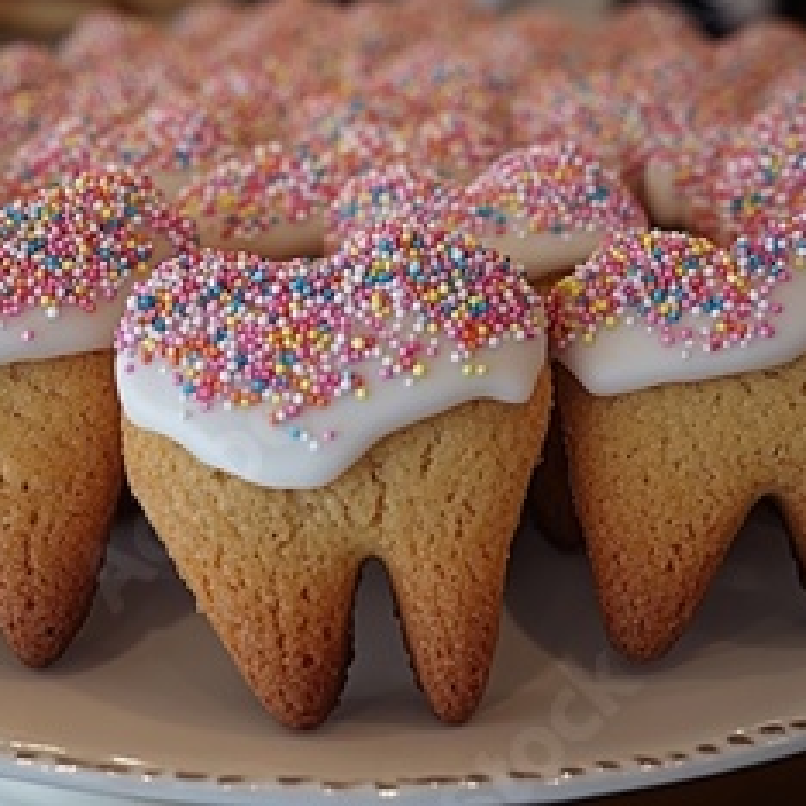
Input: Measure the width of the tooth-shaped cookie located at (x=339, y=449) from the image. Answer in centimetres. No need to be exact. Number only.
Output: 7
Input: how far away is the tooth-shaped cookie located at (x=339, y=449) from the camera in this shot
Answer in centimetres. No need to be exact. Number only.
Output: 35
